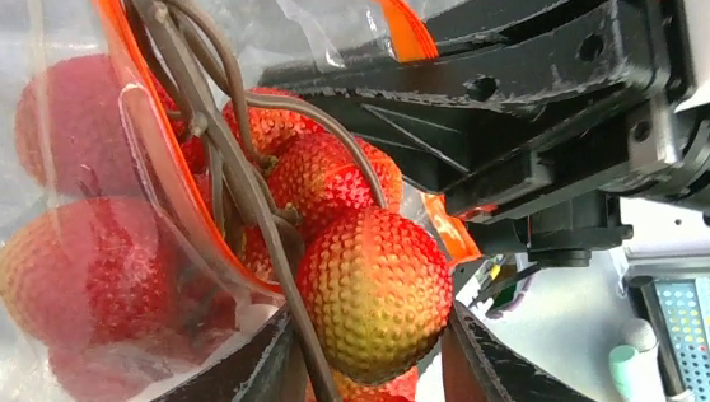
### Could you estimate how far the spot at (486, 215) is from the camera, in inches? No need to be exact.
approximately 8 in

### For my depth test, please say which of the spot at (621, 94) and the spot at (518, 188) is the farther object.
the spot at (518, 188)

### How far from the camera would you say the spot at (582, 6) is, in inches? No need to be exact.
approximately 6 in

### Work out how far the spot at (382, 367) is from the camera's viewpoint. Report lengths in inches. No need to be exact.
approximately 5 in

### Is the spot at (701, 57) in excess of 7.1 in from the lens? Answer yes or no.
no

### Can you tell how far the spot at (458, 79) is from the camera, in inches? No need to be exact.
approximately 7 in

